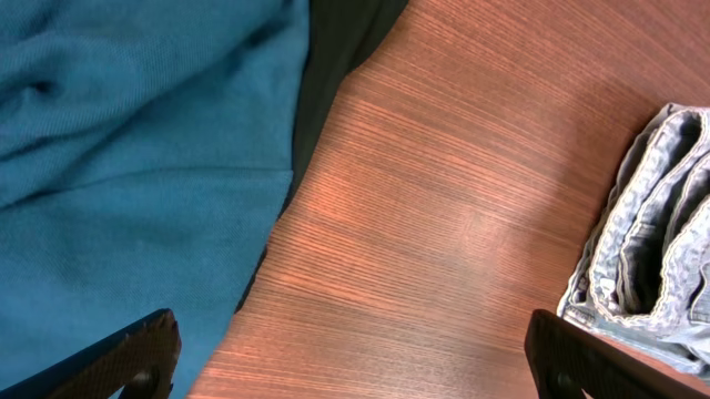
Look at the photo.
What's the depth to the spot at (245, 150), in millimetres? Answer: 191 millimetres
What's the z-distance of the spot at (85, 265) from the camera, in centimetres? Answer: 17.4 centimetres
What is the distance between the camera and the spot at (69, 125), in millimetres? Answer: 148 millimetres
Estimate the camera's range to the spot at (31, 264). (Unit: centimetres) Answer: 16.8 centimetres
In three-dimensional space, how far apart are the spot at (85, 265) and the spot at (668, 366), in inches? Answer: 21.0 inches
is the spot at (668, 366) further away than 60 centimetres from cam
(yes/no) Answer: no
